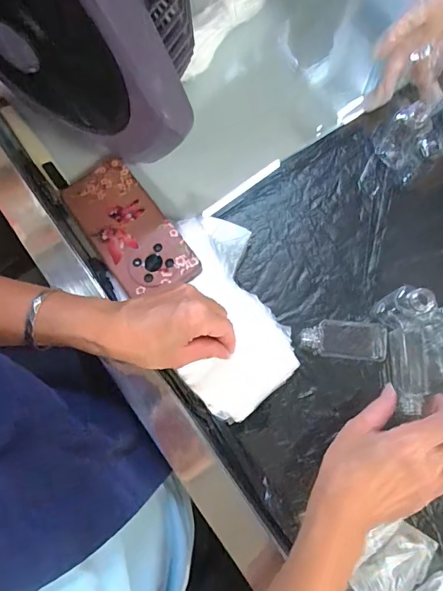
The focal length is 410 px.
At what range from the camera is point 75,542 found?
224mm

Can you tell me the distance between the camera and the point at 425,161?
439 mm

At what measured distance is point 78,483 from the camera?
0.813ft

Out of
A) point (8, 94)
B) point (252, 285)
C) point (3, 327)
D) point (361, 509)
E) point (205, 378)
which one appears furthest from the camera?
point (8, 94)

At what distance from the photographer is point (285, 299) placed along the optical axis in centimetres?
42.4

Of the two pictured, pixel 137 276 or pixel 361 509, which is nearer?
pixel 361 509

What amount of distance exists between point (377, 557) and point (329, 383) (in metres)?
0.151

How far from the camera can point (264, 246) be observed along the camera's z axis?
440mm

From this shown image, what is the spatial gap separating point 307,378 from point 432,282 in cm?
16.2

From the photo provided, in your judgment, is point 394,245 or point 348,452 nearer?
point 348,452

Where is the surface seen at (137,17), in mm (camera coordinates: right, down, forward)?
(-62, -207, 318)

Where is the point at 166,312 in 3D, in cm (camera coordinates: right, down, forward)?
(-4.3, 1.4, 32.6)

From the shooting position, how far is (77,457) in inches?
10.21

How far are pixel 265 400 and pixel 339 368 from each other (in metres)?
0.079

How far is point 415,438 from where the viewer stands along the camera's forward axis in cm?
28.2

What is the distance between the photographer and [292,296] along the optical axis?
42.5 cm

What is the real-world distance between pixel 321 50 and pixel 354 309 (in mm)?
455

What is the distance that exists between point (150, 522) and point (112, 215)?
28.7 centimetres

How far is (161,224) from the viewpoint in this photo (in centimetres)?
42.0

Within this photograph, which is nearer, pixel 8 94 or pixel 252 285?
pixel 252 285

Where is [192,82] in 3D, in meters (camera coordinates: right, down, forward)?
(-0.033, -0.243, 0.484)

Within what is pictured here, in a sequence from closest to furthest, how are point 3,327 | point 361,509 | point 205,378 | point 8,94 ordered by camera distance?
1. point 361,509
2. point 3,327
3. point 205,378
4. point 8,94

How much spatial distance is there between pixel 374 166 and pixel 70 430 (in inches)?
15.60
